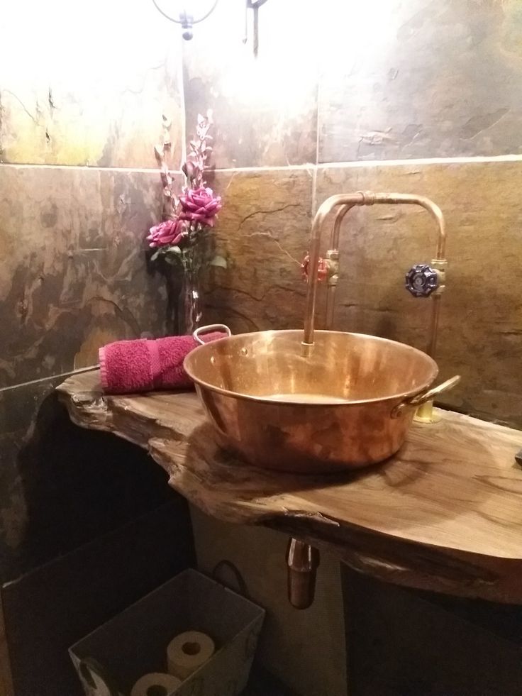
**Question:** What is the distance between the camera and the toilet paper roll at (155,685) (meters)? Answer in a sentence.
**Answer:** The camera is separated from the toilet paper roll at (155,685) by 1.600 meters.

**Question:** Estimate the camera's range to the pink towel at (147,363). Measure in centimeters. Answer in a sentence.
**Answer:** Along the camera's viewing axis, the pink towel at (147,363) is 142.6 centimeters out.

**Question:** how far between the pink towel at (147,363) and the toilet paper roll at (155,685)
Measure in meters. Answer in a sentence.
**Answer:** Taking depth into account, the pink towel at (147,363) and the toilet paper roll at (155,685) are 0.649 meters apart.

